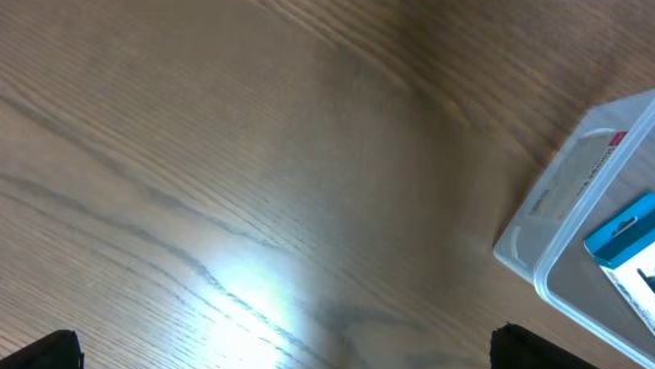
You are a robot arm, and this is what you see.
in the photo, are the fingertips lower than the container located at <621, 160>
Yes

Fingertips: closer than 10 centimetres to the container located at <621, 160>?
No

